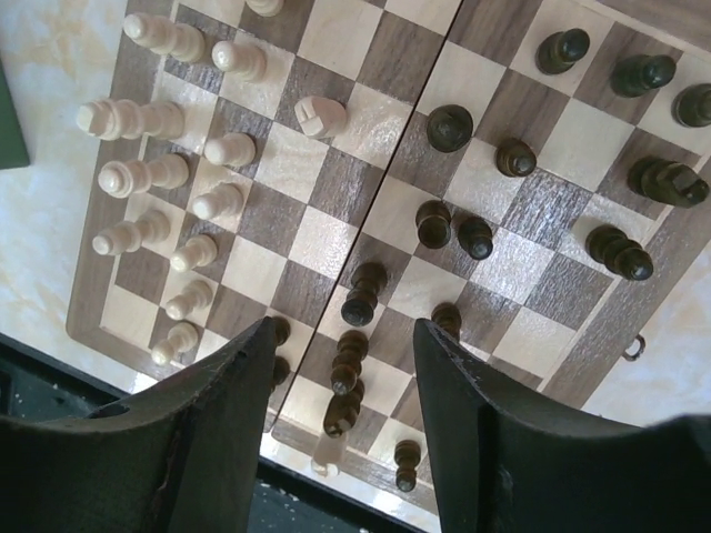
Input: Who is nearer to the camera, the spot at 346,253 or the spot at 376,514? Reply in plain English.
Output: It looks like the spot at 346,253 is nearer.
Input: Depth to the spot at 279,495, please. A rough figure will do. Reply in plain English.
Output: Maybe 312 millimeters.
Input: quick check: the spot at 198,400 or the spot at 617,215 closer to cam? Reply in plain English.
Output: The spot at 198,400 is nearer the lens.
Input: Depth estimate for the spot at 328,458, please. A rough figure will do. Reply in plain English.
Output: I'd estimate 221 millimeters.
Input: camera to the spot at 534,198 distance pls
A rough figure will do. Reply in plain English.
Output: Looks like 197 millimeters.
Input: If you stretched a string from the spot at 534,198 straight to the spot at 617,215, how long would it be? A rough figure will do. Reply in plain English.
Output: Close to 37 millimeters.
